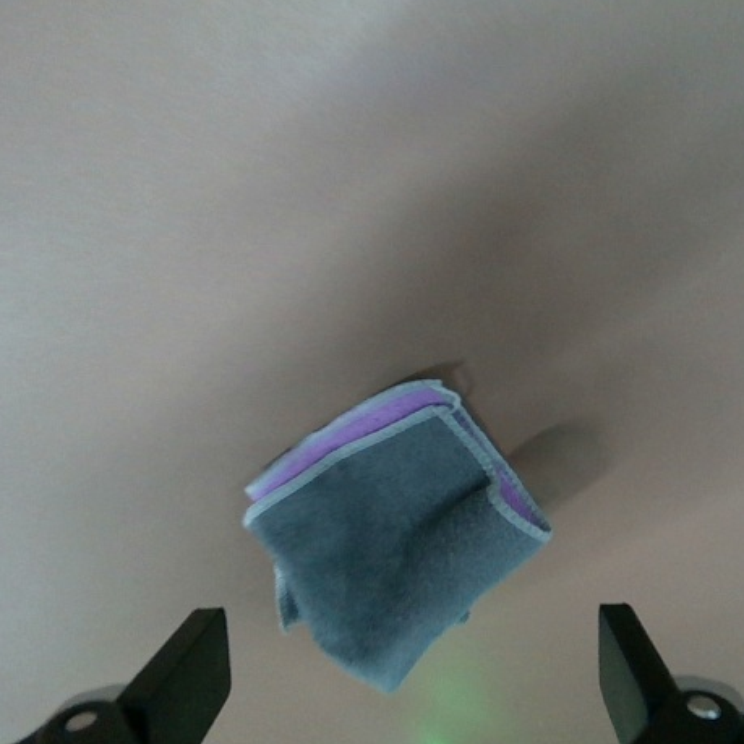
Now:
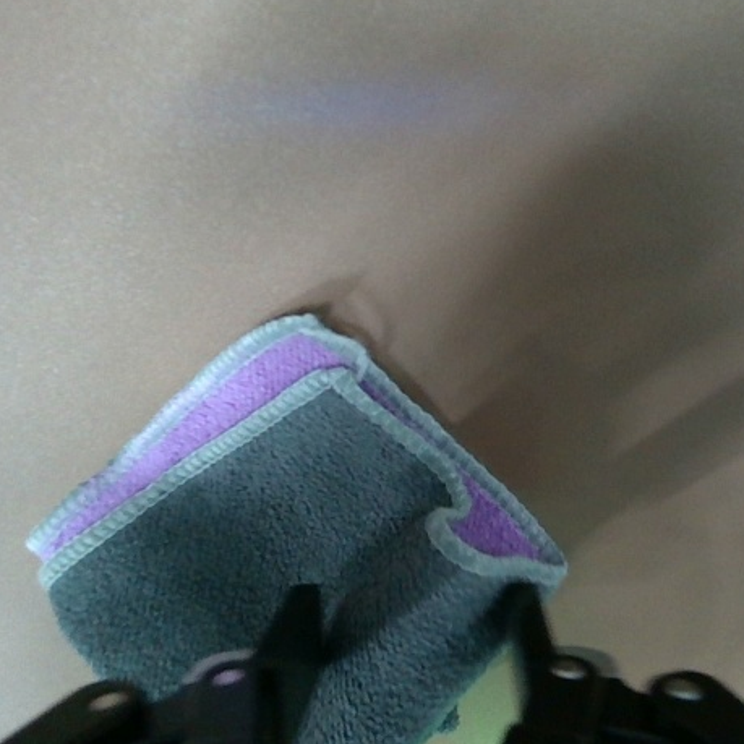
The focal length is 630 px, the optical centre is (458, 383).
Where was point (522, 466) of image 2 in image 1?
[532, 459]
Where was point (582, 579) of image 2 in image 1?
[555, 528]
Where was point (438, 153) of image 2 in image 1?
[519, 308]
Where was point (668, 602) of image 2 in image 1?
[601, 545]
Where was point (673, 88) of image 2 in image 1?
[627, 295]
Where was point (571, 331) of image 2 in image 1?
[568, 393]
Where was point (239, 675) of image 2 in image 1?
on the gripper
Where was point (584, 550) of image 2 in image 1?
[558, 510]
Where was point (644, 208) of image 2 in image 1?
[609, 341]
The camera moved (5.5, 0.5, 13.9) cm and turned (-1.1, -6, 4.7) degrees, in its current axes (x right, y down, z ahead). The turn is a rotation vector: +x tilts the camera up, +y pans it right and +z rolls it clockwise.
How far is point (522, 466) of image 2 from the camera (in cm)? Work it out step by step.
Match in image 1: (532, 459)
Lens distortion: small
With the camera's turn undone = (532, 459) rotated by (1.1, 6, -4.7) degrees = (605, 439)
Shift in x = 605 - 522 = 83 px
Pixels from centre = 605 - 458 = 147 px
Depth = (focal length · move right - pixels from centre · move ahead) / shift = (630 · 5.5 - 147 · 13.9) / 83 = (3465 - 2043.3) / 83 = 1421.7 / 83 = 17.1 cm
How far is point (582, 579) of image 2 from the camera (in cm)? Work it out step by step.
Match in image 1: (555, 528)
Lens distortion: small
With the camera's turn undone = (555, 528) rotated by (1.1, 6, -4.7) degrees = (635, 507)
Shift in y = 507 - 579 = -72 px
Pixels from centre = 507 - 383 = 124 px
Depth = (focal length · move down - pixels from centre · move ahead) / shift = (630 · 0.5 - 124 · 13.9) / (-72) = (315 - 1723.6) / (-72) = -1408.6 / (-72) = 19.6 cm
